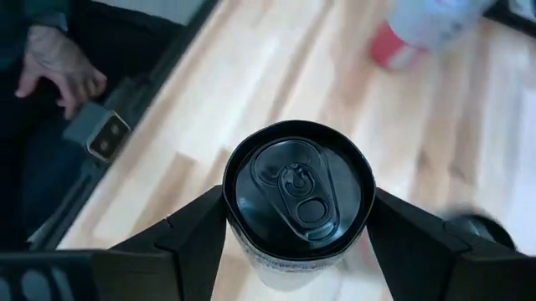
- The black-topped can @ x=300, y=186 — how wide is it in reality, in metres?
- It's about 0.054m across.
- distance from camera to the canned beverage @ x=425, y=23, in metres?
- Roughly 0.291m.
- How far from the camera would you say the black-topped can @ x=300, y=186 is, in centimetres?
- The camera is 9.6cm from the black-topped can @ x=300, y=186.
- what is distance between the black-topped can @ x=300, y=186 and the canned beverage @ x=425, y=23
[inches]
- Looks like 11.5in.
